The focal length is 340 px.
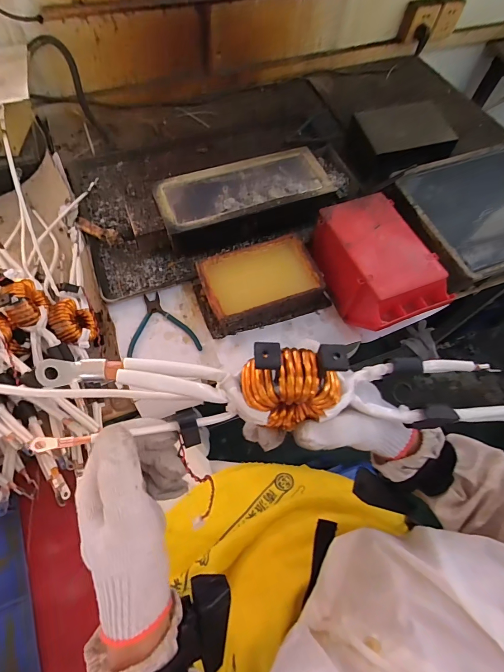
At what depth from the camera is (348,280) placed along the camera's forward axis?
1.866 feet

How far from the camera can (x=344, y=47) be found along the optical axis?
101.8cm

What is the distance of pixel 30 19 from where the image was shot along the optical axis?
71.3 cm

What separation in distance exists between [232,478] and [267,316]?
0.899 ft

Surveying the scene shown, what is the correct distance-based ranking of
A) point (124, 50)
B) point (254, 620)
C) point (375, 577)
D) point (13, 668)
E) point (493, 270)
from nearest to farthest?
point (375, 577)
point (254, 620)
point (13, 668)
point (493, 270)
point (124, 50)

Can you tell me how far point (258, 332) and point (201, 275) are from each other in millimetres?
142

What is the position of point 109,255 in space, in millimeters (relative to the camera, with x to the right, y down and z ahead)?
(-286, -161, 676)

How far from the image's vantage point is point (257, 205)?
0.638m

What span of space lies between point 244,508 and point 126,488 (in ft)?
1.073

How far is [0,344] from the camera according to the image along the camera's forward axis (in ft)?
1.582

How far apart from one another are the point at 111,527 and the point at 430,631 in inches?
8.07

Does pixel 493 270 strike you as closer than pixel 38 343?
No

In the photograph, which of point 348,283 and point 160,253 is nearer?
point 348,283

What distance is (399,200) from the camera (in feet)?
2.349

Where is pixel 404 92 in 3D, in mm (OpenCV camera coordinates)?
(450, -719, 994)

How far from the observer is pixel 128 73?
86.6 centimetres

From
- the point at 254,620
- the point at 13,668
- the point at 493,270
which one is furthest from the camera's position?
the point at 493,270

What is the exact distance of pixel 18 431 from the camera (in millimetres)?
455

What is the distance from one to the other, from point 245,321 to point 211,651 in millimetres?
418

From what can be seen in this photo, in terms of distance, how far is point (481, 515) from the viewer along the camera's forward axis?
0.317m

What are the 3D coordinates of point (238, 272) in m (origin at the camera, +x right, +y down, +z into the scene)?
(-0.024, -0.114, 0.611)

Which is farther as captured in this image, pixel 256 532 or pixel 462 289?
pixel 462 289

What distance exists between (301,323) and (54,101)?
87.2 centimetres
